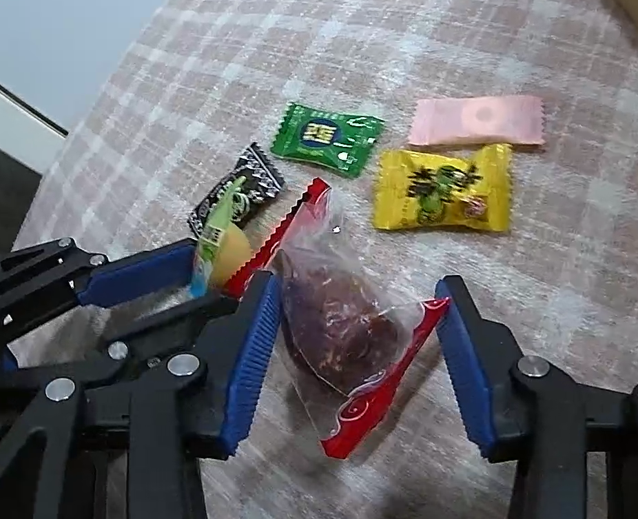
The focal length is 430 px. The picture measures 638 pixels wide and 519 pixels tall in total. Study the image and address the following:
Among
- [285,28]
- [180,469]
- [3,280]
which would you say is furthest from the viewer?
[285,28]

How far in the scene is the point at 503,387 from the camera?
0.247 ft

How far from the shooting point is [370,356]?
11.4 centimetres

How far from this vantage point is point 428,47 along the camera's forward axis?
15.8 cm

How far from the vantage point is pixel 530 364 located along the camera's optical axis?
0.256 ft

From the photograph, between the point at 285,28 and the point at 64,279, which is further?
the point at 285,28

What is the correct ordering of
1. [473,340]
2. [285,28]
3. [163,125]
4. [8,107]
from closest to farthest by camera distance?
[473,340]
[285,28]
[163,125]
[8,107]

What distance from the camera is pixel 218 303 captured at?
148 mm

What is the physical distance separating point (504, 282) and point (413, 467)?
6.5cm

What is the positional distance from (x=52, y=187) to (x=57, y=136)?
0.058 metres

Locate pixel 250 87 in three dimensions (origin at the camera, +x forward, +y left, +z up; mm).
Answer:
(204, 36, 87)

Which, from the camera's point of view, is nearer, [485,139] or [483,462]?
[483,462]

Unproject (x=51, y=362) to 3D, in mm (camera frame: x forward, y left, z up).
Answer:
(220, 164, -72)

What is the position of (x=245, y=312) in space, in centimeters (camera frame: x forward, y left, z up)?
(10.4, 1.8, -1.3)

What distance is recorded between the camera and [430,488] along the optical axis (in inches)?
4.52

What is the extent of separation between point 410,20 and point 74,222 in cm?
23.5

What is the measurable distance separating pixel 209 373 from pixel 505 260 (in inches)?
3.62

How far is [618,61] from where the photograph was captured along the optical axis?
4.55 inches

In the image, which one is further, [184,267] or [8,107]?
[8,107]

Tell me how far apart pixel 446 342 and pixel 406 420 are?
0.111ft

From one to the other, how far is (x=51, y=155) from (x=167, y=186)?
18.8 cm

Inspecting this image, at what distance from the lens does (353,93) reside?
169 millimetres

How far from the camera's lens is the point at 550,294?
11.4cm
